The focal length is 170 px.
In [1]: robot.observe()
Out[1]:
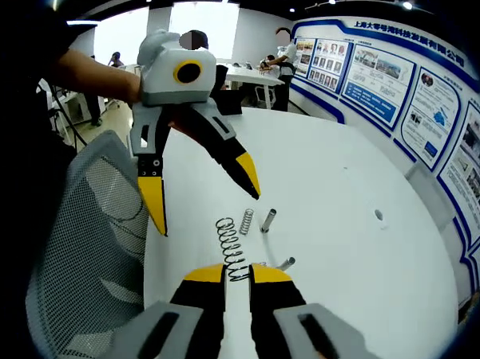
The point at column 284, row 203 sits 14.2 inches from the camera.
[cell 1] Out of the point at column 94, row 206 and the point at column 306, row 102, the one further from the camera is the point at column 306, row 102.
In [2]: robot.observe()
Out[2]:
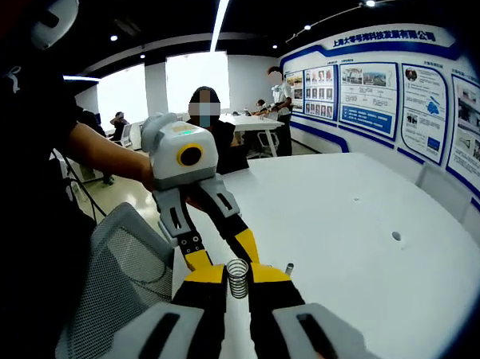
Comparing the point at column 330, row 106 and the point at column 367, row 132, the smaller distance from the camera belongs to the point at column 367, row 132.
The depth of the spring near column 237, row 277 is 4.3 inches.
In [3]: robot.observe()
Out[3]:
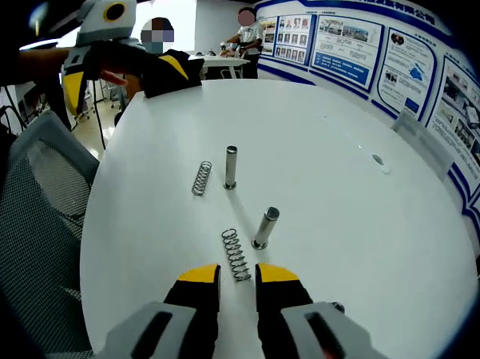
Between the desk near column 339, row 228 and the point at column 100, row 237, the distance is 11.7 inches.
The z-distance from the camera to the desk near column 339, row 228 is 7.1 inches.
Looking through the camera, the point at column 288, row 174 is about 9.6 inches away.
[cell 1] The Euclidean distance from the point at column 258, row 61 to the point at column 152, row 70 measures 192.5 inches.
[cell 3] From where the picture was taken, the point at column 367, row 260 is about 5.8 inches away.
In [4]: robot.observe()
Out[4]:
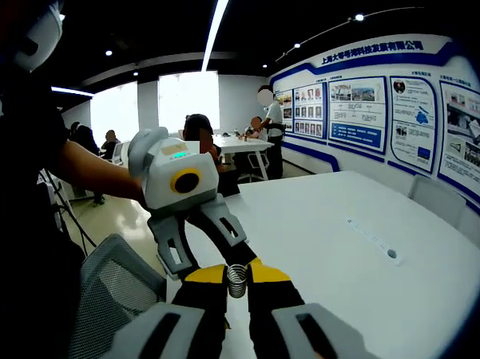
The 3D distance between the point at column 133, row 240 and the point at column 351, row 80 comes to 143.2 inches.
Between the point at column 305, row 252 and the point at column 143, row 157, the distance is 16.8 inches.
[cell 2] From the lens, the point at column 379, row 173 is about 27.8 inches away.
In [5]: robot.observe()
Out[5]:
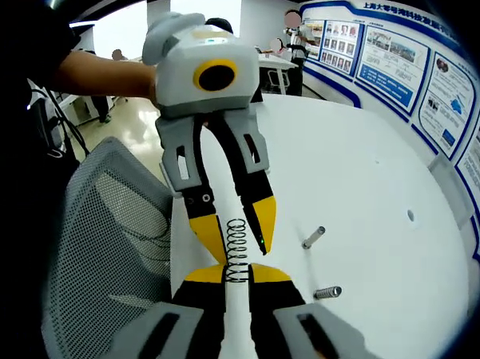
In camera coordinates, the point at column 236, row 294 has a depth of 7.6 inches.
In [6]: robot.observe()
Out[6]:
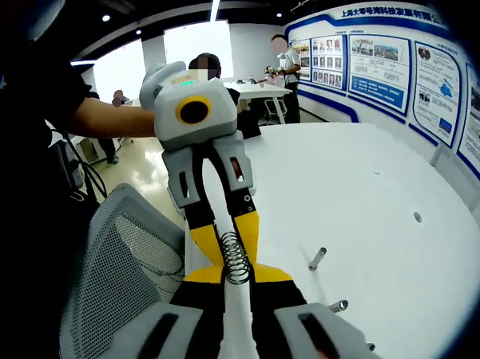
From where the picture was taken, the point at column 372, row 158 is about 20.1 inches away.
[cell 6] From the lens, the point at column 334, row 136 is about 26.4 inches away.
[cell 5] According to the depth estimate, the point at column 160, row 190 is 11.3 inches from the camera.
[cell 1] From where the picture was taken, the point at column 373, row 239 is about 12.1 inches away.
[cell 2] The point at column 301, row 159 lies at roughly 34.4 inches from the camera.
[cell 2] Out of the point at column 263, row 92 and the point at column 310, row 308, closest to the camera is the point at column 310, row 308.
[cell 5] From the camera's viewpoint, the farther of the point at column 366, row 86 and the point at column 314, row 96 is the point at column 314, row 96.
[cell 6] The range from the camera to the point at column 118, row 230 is 8.2 inches.
